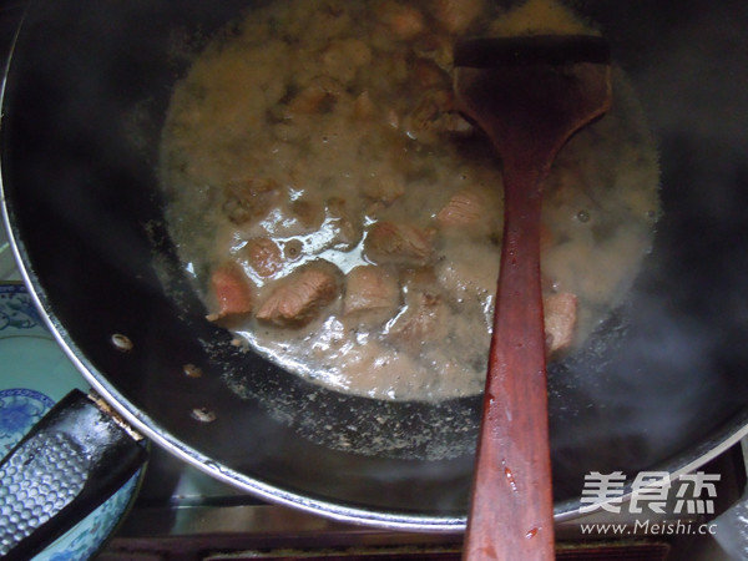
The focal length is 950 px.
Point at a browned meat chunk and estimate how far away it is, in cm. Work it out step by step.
Position in the image: (301, 296)
Opposite edges: (263, 321), (334, 273)
Size in the image = √((334 − 263)² + (321 − 273)²) = 86 px
Physical size ≈ 3.5 cm
Depth = focal length × physical size / size in the image = 950 × 3.5 / 86 = 38.7 cm
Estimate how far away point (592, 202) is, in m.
0.416
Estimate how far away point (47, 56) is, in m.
0.344
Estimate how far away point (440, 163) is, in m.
0.413
